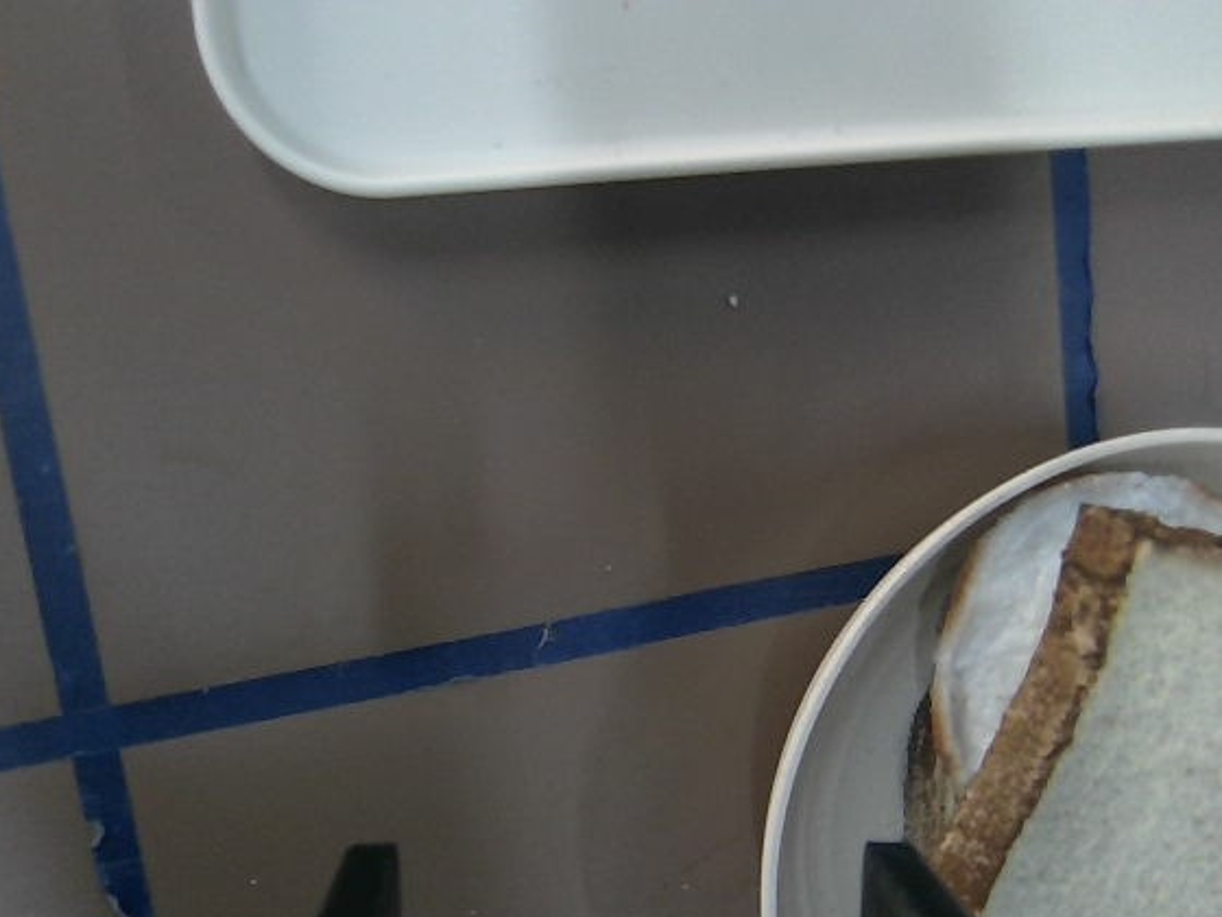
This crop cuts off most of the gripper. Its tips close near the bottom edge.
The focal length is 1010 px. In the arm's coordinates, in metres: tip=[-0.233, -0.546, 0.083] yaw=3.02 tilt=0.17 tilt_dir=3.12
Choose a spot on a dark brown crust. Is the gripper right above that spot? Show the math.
Dark brown crust: at (1033, 736)
Going straight down, the gripper lands at: (547, 745)
Error right in the image ≈ 0.090 m
Error up in the image ≈ 0.010 m
Image right, in the arm's axes = (cos(yaw), sin(yaw)) = (cos(3.02), sin(3.02)) = (-0.993, 0.121)
Image up, in the arm's axes = (-sin(yaw), cos(yaw)) = (-0.121, -0.993)
Move = error right × image right + error up × image up = 0.090 × (-0.993, 0.121) + 0.010 × (-0.121, -0.993) = (-0.091, 0.001) m
Goal = tip + move = (-0.233, -0.546) + (-0.091, 0.001) = (-0.324, -0.545) m
Length of the move = √((-0.091)² + 0.001²) = 0.091 m
Lined up (within 0.02 m)? 0.091 ≥ 0.02, so no
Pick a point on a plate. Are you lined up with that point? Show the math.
Plate: at (834, 802)
Going straight down, the gripper lands at: (547, 745)
Error right in the image ≈ 0.065 m
Error up in the image ≈ -0.014 m
Image right, in the arm's axes = (cos(yaw), sin(yaw)) = (cos(3.02), sin(3.02)) = (-0.993, 0.121)
Image up, in the arm's axes = (-sin(yaw), cos(yaw)) = (-0.121, -0.993)
Move = error right × image right + error up × image up = 0.065 × (-0.993, 0.121) + (-0.014) × (-0.121, -0.993) = (-0.063, 0.022) m
Goal = tip + move = (-0.233, -0.546) + (-0.063, 0.022) = (-0.296, -0.524) m
Length of the move = √((-0.063)² + 0.022²) = 0.067 m
Lined up (within 0.02 m)? 0.067 ≥ 0.02, so no
